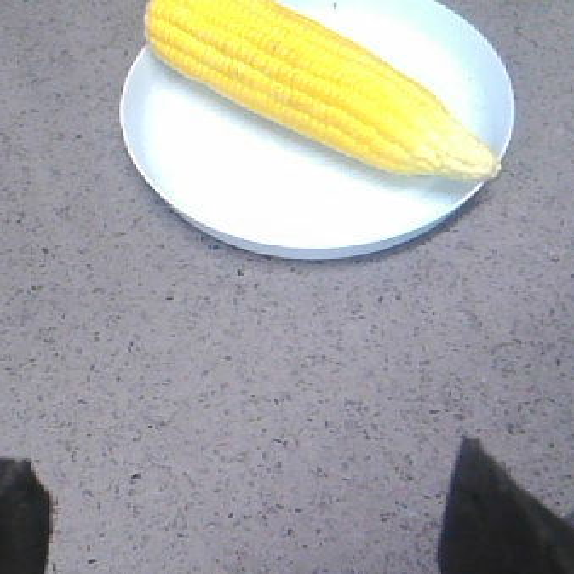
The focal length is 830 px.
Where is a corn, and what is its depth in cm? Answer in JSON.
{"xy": [222, 34], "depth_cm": 37.6}
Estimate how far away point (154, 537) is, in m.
0.300
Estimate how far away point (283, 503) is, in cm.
30.5
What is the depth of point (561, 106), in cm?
40.8
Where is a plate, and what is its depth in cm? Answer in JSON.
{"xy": [261, 188], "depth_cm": 38.2}
